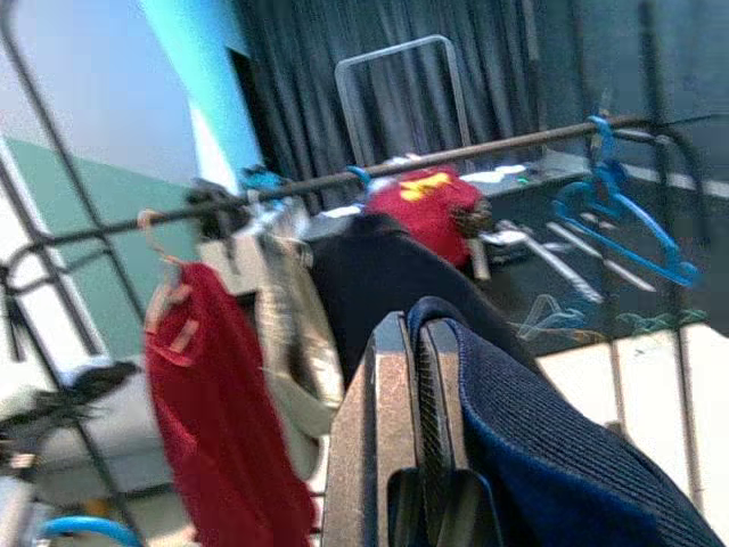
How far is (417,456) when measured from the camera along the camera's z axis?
6.5 centimetres

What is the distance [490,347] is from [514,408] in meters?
0.017

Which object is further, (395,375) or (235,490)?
(235,490)

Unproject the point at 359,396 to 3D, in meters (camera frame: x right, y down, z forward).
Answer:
(-0.001, 0.021, 0.075)

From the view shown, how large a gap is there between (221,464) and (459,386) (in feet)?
2.350

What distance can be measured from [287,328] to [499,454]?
0.573 meters

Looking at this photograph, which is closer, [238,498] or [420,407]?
[420,407]

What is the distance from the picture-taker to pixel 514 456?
0.199ft

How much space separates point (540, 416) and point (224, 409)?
0.705 metres

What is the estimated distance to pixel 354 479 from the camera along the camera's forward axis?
0.211 ft

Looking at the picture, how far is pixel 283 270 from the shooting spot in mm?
621

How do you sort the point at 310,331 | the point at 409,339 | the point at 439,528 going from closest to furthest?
the point at 439,528, the point at 409,339, the point at 310,331

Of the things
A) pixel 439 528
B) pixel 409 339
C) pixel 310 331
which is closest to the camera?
pixel 439 528

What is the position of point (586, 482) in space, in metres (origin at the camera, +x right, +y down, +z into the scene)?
(0.029, 0.028, 0.059)

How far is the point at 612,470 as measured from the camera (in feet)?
0.203

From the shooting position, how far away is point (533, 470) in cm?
6.0

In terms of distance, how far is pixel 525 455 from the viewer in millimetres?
60

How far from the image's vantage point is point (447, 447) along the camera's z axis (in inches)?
2.55

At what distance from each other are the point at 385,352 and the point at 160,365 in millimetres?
649

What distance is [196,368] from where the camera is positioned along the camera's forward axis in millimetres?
677

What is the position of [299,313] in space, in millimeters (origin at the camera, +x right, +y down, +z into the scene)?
(-88, 62, 625)
